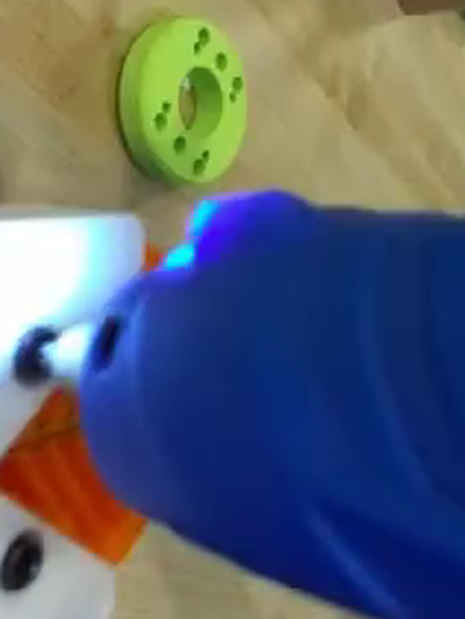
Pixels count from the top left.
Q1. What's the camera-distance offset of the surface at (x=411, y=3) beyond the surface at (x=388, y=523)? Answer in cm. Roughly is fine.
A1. That's about 54 cm.

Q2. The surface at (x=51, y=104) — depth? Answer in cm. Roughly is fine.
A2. I'd estimate 36 cm.

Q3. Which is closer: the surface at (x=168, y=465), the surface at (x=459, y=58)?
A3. Going with the surface at (x=168, y=465).

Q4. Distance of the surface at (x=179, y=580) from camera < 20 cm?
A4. Nope

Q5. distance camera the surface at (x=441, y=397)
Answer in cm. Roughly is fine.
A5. 9 cm, roughly.

